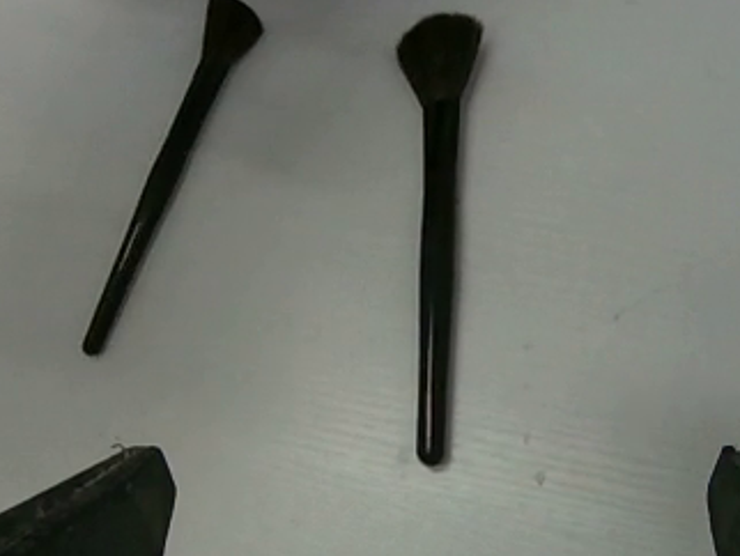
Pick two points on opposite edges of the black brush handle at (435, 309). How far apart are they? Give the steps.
Real size ≈ 14.8 cm
Opposite edges: (430, 465), (444, 102)
Size in pixels = √((444 - 430)² + (465 - 102)²) = 363 px
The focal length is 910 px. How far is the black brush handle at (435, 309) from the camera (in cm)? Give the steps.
Distance from the camera = focal length · real size / size in pixels = 910 · 14.8 / 363 = 37.1 cm
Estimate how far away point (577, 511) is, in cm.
32.6
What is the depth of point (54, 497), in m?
0.117
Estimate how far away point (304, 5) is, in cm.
41.2
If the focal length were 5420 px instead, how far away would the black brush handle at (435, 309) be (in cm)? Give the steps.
Distance from the camera = focal length · real size / size in pixels = 5420 · 14.8 / 363 = 221.0 cm
